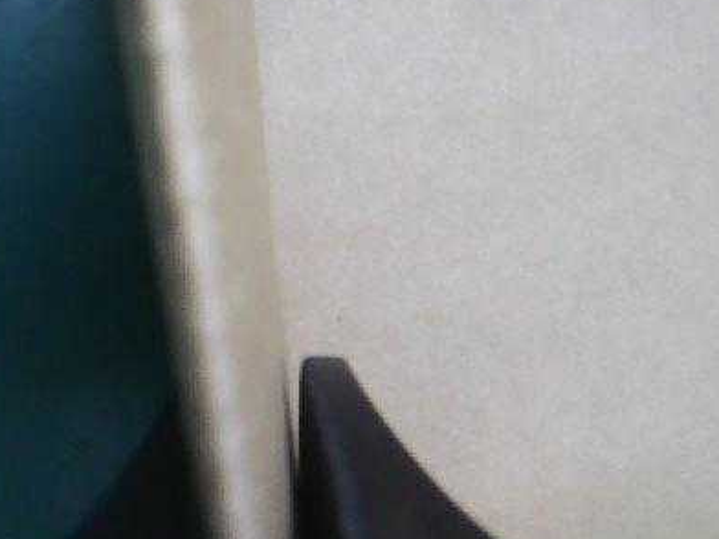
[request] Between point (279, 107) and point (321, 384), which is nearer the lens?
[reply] point (321, 384)
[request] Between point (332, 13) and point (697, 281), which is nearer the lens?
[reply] point (332, 13)
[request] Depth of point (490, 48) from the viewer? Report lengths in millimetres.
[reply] roughly 148 millimeters
